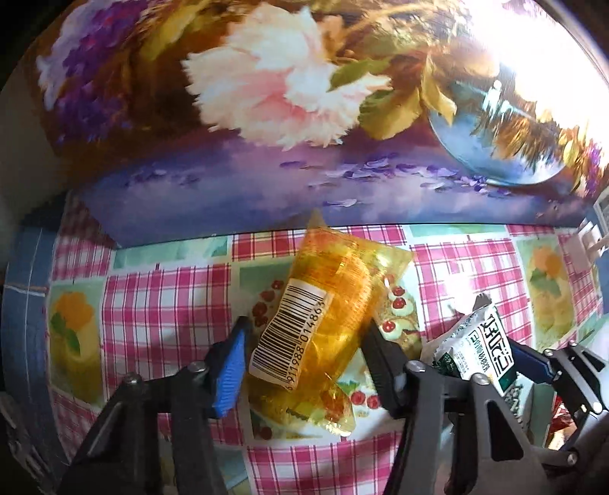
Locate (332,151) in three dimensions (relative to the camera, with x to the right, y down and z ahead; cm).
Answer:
(1.5, -5.6, 11.0)

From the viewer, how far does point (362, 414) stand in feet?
0.39

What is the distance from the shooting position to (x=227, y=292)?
145 mm

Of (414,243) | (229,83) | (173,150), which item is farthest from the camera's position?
(414,243)

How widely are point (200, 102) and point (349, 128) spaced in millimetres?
71

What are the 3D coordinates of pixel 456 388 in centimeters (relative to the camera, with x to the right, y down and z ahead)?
(5.7, 4.7, 6.4)

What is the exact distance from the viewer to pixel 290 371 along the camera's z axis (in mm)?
92

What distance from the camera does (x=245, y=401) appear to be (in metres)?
0.12

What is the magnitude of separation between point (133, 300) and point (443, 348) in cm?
21.4

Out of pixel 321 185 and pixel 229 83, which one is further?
pixel 321 185

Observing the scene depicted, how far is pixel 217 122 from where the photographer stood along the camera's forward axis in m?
0.09

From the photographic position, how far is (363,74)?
75 millimetres

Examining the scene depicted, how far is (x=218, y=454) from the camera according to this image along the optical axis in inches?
4.25

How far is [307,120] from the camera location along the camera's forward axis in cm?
9.5

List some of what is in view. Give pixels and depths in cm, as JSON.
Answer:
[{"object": "large flower painting", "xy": [305, 114], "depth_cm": 9.2}, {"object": "red-checked tablecloth", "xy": [160, 315], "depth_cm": 13.9}, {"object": "barcode label", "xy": [290, 336], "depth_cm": 9.5}]

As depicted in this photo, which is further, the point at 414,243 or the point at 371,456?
the point at 414,243

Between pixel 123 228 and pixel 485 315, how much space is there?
0.26 metres

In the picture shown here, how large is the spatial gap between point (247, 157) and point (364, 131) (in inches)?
2.38
